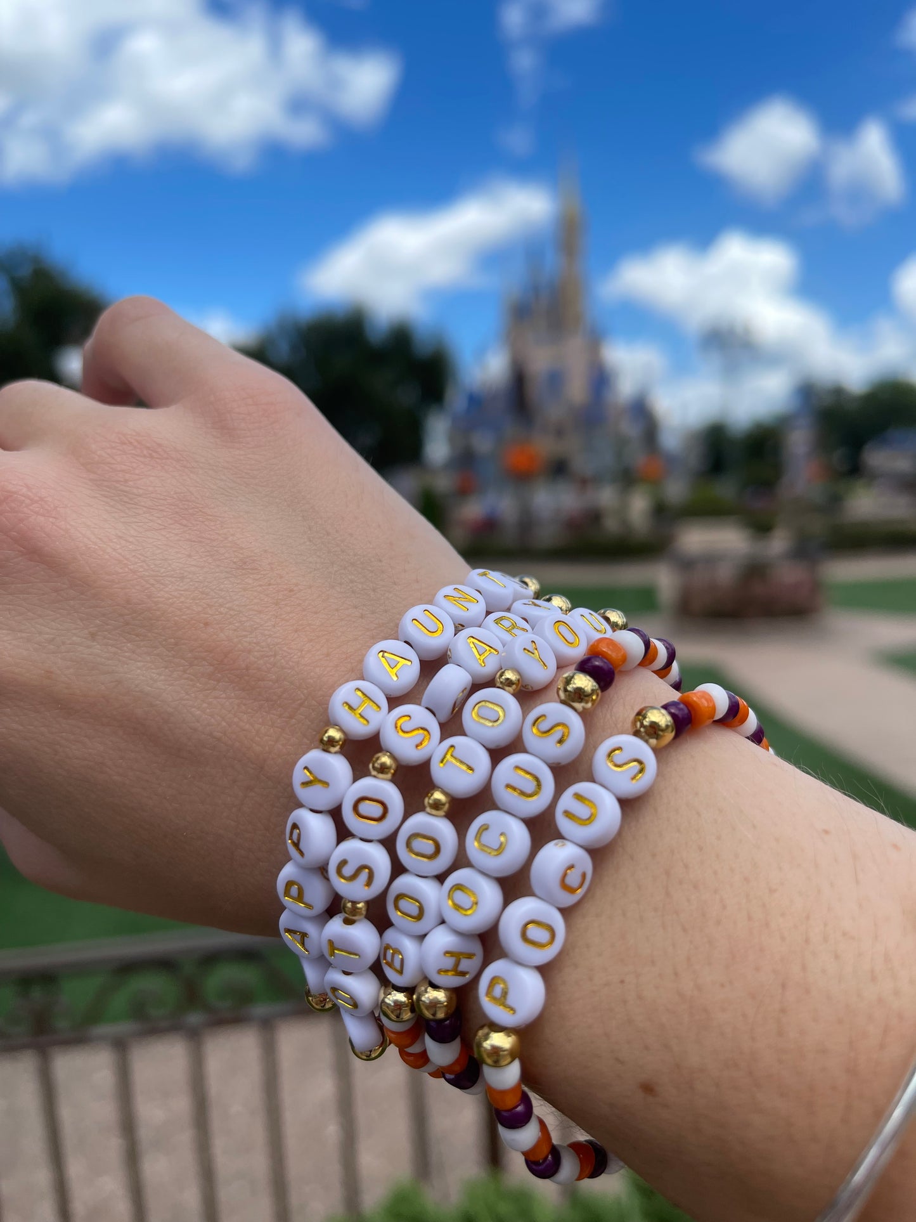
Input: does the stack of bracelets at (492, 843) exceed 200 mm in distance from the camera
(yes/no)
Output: no
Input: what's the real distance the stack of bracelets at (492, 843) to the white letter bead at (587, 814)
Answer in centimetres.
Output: Approximately 1.1 cm.
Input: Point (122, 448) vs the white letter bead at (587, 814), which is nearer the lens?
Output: Closer: the white letter bead at (587, 814)
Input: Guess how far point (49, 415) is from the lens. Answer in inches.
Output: About 6.0 in.
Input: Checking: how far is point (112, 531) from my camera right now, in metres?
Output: The camera is 0.142 m from point (112, 531).
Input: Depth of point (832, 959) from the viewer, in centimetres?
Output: About 10.8 cm from the camera.
